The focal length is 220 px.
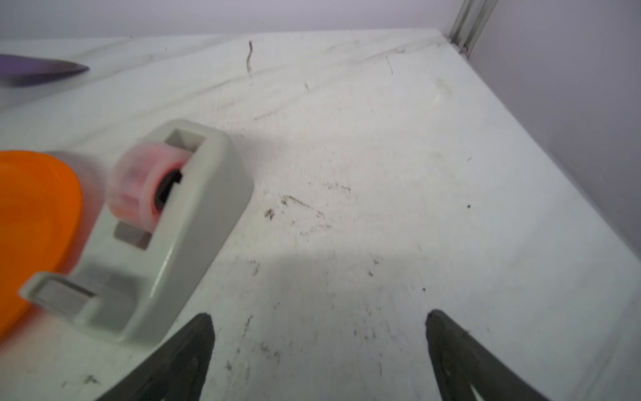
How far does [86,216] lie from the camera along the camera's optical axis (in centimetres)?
16.0

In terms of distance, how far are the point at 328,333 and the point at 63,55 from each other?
421mm

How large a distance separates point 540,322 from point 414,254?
7.7 cm

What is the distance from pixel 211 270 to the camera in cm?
14.4

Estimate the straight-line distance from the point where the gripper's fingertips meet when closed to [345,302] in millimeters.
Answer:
45

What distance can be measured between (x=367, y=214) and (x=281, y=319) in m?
0.088

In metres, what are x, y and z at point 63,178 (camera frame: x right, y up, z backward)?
(-0.184, 0.013, -0.162)

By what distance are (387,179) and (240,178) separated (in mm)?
115

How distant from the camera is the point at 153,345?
0.118 meters

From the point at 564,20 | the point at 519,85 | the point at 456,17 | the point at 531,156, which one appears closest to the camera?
the point at 531,156

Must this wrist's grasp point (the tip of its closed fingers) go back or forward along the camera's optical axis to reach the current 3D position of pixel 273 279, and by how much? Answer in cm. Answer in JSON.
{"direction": "forward", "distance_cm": 4.7}

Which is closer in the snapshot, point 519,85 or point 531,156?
point 531,156

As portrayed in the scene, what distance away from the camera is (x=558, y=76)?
25.4 cm

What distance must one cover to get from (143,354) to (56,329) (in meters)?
0.053

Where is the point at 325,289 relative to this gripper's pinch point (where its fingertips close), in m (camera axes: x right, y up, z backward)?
(0.005, -0.002, -0.044)

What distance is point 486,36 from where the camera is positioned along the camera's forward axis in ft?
1.118

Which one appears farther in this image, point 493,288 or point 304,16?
point 304,16

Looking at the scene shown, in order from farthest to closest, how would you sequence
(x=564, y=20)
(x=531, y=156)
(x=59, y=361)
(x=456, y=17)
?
(x=456, y=17) > (x=564, y=20) > (x=531, y=156) > (x=59, y=361)

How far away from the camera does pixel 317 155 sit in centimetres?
19.8

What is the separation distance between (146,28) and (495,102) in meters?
0.461

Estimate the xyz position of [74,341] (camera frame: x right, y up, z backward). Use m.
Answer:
(-0.131, -0.072, -0.121)

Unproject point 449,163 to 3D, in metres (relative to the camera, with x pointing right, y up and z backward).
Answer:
(0.117, 0.029, -0.198)

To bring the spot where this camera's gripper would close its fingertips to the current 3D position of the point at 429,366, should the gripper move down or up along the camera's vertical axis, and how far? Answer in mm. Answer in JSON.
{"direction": "down", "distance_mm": 33}

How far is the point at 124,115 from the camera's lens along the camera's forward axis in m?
0.219

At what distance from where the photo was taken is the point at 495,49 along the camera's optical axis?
0.327 metres

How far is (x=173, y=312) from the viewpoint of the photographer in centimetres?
12.5

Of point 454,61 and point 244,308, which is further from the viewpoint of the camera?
point 454,61
